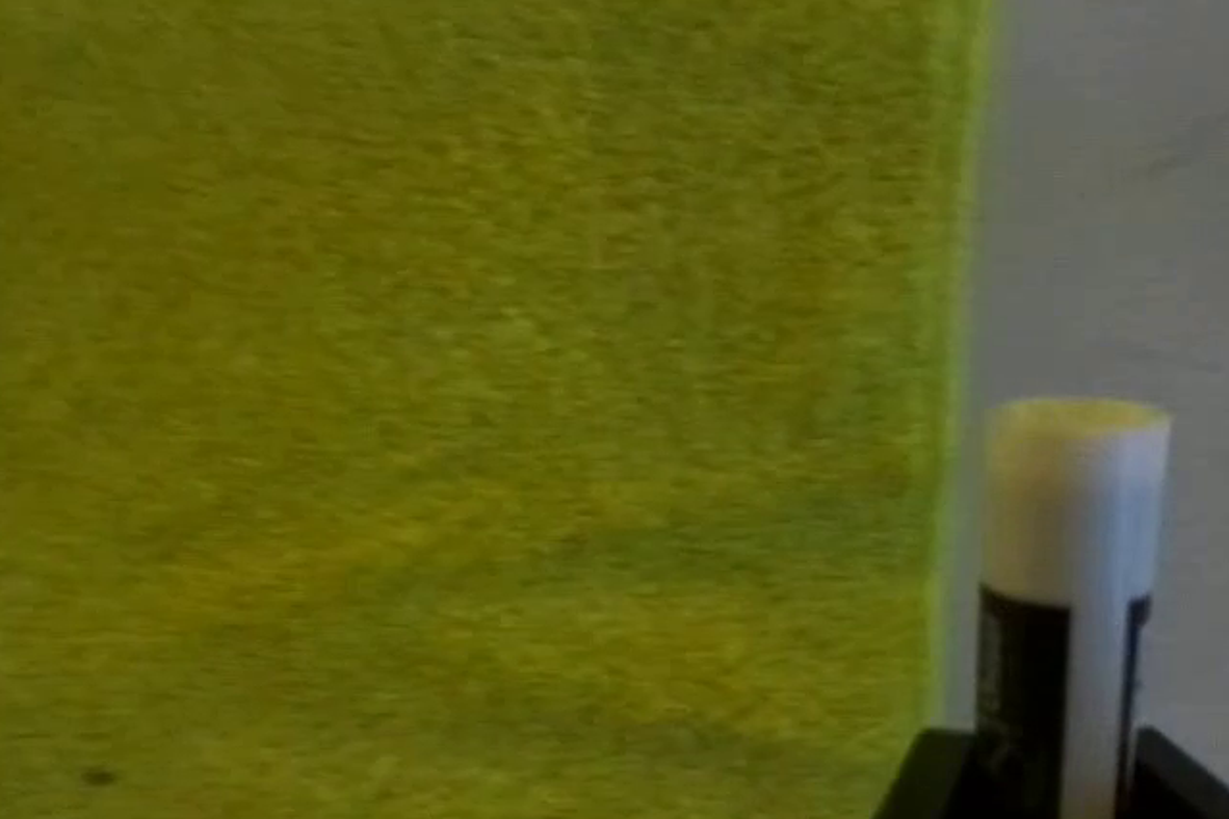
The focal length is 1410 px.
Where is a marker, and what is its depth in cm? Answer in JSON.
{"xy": [1072, 451], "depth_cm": 14.0}
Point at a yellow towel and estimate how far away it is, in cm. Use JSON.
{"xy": [249, 317], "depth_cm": 23.9}
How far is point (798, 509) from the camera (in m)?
0.240
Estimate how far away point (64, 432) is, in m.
0.249
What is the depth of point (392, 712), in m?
0.259
